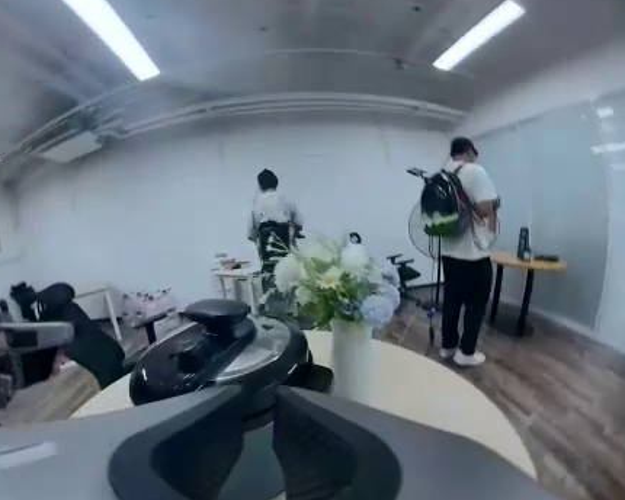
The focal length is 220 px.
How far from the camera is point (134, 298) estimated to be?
2.48m

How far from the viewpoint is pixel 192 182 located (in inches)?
111.55

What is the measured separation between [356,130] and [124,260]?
13.613 feet

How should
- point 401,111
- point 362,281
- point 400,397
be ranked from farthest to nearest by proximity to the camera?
point 401,111
point 400,397
point 362,281

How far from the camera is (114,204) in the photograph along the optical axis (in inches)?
100.24

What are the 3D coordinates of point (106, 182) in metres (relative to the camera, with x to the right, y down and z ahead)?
(-3.114, -1.218, 2.506)

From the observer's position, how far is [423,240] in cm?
294.5

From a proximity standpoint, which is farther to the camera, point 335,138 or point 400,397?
point 335,138

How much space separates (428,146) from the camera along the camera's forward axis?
3.65 meters

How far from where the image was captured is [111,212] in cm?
253.6

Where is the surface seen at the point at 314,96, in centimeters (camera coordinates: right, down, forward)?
(10.1, -194.9, 261.7)

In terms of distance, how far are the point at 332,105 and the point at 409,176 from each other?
1637 mm

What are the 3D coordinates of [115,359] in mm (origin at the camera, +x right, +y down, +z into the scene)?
(-1171, 643, 882)

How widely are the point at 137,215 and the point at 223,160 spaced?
60.46 inches

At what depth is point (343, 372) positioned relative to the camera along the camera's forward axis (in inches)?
13.07

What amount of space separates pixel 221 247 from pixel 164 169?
147.7 cm

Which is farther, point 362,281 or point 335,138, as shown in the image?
point 335,138

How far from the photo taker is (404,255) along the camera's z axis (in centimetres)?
358.2

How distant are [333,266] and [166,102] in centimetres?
365.1

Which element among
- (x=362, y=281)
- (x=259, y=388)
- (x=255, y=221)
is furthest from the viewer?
(x=255, y=221)

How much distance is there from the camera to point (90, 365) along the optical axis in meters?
0.65

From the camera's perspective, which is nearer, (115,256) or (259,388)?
(259,388)

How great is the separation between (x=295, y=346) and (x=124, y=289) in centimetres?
372.2
